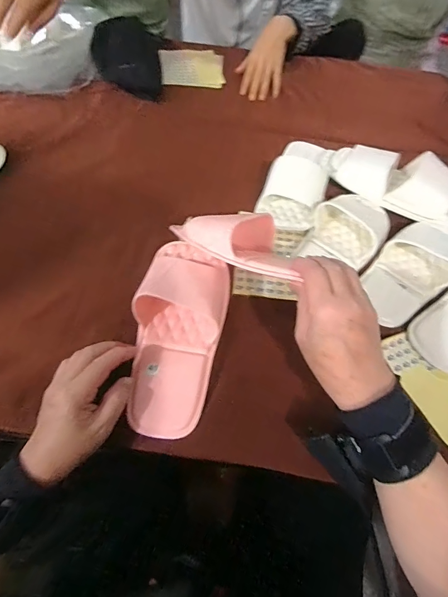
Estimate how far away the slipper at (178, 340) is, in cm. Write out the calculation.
Opposite edges: (194, 246), (147, 437)
True span parallel to the image plane ≈ 22.3 cm
Apparent span = √((194 - 147)² + (437 - 246)²) = 197 px
Focal length ≈ 340 px
Distance = focal length · true span / apparent span = 340 · 22.3 / 197 = 38.5 cm
